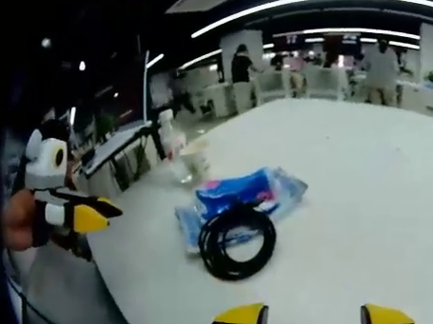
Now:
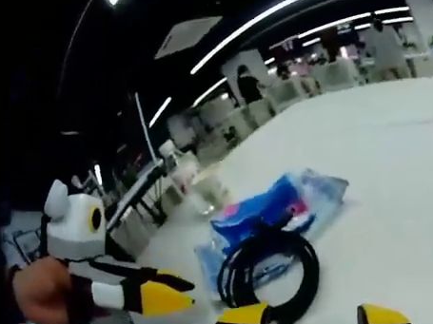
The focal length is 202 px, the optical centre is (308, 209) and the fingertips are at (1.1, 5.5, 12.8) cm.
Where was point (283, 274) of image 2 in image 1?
[248, 241]
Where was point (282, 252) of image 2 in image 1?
[249, 225]
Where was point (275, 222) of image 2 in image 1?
[249, 202]
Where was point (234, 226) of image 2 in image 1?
[215, 198]
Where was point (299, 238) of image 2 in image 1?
[265, 218]
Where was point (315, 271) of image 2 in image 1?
[272, 243]
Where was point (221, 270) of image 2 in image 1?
[200, 231]
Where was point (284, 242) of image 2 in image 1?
[252, 218]
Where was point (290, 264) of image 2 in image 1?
[254, 235]
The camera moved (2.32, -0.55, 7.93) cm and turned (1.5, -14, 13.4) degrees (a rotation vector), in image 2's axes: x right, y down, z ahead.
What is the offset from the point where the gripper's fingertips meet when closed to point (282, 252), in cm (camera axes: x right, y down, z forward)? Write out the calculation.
In image 1: (249, 225)
Lens distortion: small
Without the rotation = (249, 225) rotated by (-1.5, 14, -13.4) degrees = (305, 237)
Parallax in x = 305 - 282 = 23 px
Pixels from centre = 305 - 308 = -3 px
Depth = (focal length * move right - pixels from centre * move ahead) / parallax = (202 * 2.32 - (-3) * 7.93) / 23 = (468.64 - (-23.79)) / 23 = 492.43 / 23 = 21.4 cm
Right of the camera = (x - centre x) * depth / focal length = (282 - 308) * 21.4 / 202 = -2.8 cm
Down from the camera = (y - centre y) * depth / focal length = (252 - 209) * 21.4 / 202 = 4.6 cm
Offset = (right, down, depth) - fingertips = (-2.8, 4.6, 21.4) - (1.1, 5.5, 12.8) = (-3.9, -0.9, 8.6) cm
Would the fingertips close on that exact spot? no
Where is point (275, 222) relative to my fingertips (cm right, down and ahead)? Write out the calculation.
In image 1: (249, 202)
Lens distortion: small
Without the rotation = (249, 202) rotated by (-1.5, 14, -13.4) degrees = (300, 215)
Parallax in x = 300 - 275 = 25 px
Pixels from centre = 300 - 308 = -8 px
Depth = (focal length * move right - pixels from centre * move ahead) / parallax = (202 * 2.32 - (-8) * 7.93) / 25 = (468.64 - (-63.44)) / 25 = 532.08 / 25 = 21.3 cm
Right of the camera = (x - centre x) * depth / focal length = (275 - 308) * 21.3 / 202 = -3.5 cm
Down from the camera = (y - centre y) * depth / focal length = (222 - 209) * 21.3 / 202 = 1.4 cm
Offset = (right, down, depth) - fingertips = (-3.5, 1.4, 21.3) - (1.1, 5.5, 12.8) = (-4.6, -4.1, 8.5) cm
Would the fingertips close on that exact spot? no
